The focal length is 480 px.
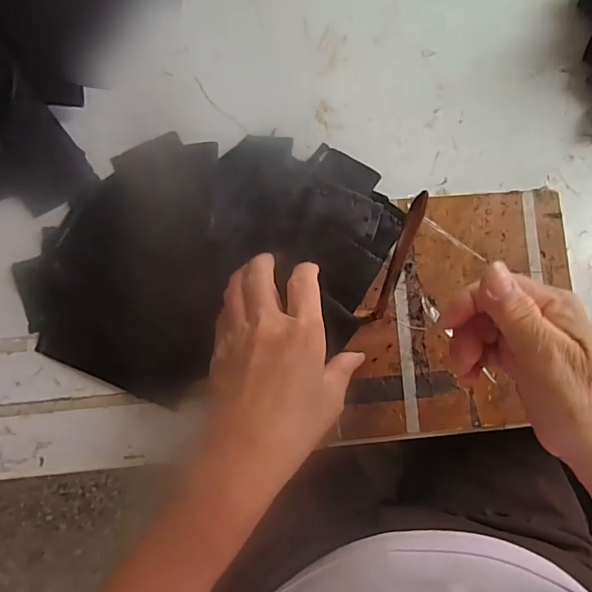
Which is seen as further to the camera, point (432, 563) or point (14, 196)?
point (14, 196)

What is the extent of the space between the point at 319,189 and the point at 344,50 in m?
0.14

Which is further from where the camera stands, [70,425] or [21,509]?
[21,509]

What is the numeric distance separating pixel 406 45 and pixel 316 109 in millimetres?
96

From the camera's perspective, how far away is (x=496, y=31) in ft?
1.28

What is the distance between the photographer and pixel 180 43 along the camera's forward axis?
412 mm

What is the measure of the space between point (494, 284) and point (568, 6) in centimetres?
32.1

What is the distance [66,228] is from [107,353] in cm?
10.2

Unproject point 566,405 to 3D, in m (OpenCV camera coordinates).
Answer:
(0.129, 0.052, 0.209)

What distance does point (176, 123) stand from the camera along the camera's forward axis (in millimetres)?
402

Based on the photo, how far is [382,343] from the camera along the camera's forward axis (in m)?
0.35

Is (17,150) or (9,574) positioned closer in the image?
(17,150)

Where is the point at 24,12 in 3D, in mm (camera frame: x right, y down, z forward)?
(-197, -211, 391)

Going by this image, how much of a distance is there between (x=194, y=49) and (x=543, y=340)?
1.179ft

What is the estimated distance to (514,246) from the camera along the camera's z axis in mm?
351

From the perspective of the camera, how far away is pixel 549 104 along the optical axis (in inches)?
14.78

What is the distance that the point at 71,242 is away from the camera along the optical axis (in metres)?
0.39

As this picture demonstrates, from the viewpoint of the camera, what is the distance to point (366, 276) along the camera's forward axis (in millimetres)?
342

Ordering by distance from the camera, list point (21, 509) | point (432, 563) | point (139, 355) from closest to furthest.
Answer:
1. point (432, 563)
2. point (139, 355)
3. point (21, 509)

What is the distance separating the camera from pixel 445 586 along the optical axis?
11.28 inches

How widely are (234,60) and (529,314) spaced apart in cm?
32.2

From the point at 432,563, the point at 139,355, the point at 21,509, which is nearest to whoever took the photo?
the point at 432,563

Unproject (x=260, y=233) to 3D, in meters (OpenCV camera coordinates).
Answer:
(-0.023, -0.046, 0.355)
